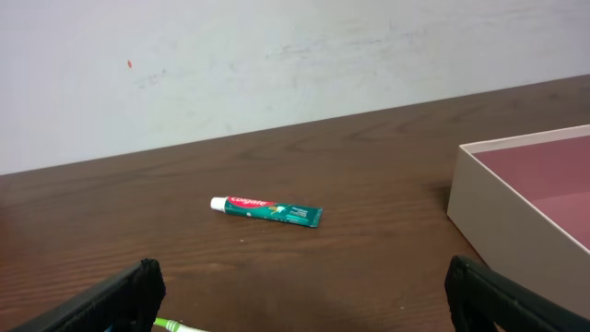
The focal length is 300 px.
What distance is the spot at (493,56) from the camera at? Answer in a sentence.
I'd say 60.9 centimeters.
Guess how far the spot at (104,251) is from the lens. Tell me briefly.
Estimated at 37.1 centimeters.
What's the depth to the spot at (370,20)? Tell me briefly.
54.5 centimeters or so.
